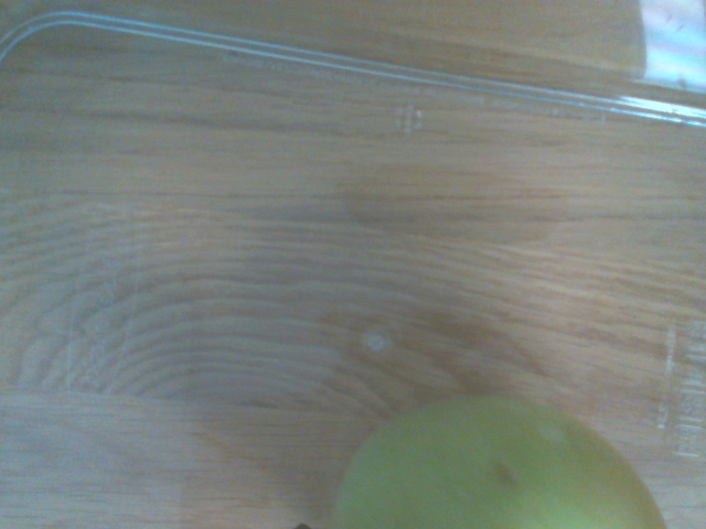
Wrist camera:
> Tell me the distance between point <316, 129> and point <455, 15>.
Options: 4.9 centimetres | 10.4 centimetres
4.9 centimetres
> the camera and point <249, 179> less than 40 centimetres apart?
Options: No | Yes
Yes
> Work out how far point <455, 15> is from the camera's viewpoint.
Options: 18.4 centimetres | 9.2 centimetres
18.4 centimetres
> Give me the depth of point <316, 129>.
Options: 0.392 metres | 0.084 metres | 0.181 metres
0.181 metres
